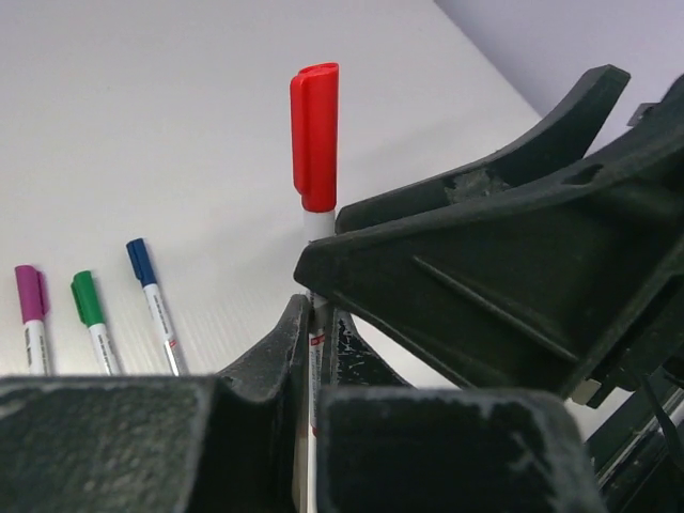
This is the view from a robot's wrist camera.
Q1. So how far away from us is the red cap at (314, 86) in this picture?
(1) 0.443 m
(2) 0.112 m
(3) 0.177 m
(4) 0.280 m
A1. (2)

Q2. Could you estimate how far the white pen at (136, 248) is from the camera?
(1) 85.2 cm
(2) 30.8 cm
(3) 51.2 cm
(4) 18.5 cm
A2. (2)

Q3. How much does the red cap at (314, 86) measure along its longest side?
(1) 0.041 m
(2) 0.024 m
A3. (1)

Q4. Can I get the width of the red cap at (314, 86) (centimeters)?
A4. 1.2 cm.

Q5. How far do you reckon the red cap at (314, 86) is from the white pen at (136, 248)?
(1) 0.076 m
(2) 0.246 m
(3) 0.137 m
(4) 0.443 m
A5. (2)

